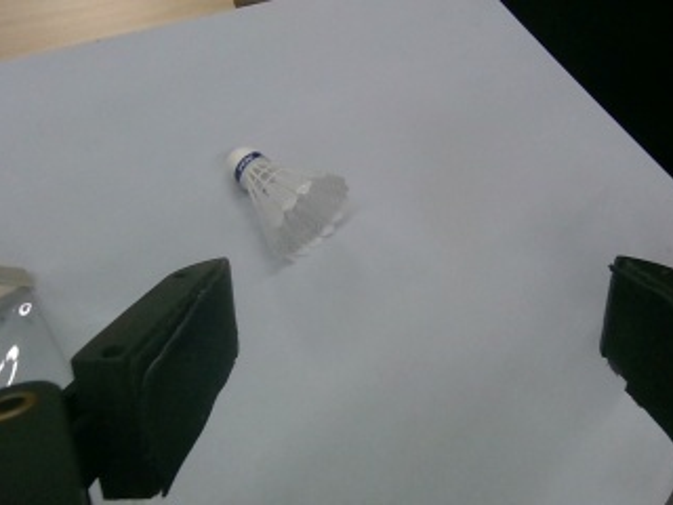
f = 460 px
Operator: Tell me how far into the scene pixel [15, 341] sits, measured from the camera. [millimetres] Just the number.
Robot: 250
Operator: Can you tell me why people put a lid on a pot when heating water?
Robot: A lid traps heat and steam, so the water boils sooner.
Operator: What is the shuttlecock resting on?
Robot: A pale, flat surface
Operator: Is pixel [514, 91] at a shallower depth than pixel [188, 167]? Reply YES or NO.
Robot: NO
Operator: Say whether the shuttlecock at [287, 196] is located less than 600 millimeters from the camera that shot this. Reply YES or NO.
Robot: YES
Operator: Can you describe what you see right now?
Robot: A white shuttlecock with a blue band lies on a pale surface between two dark gripper fingers, with part of a clear, shiny object at the left edge.
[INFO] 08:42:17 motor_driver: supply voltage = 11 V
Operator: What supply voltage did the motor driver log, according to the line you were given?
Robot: 11 V
